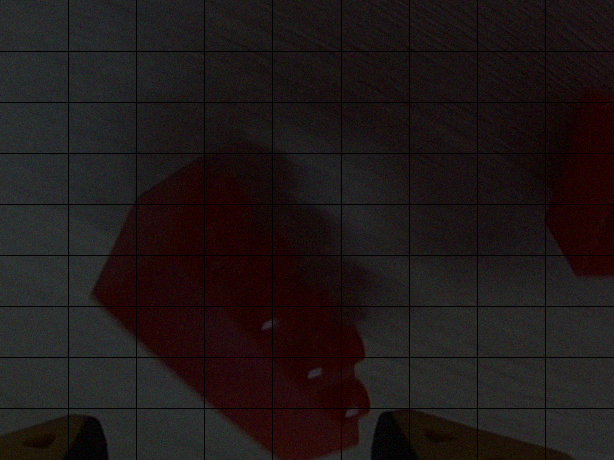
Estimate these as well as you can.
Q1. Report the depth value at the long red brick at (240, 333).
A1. Approx. 0.085 m.

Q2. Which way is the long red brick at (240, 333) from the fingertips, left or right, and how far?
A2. 0.001 m left.

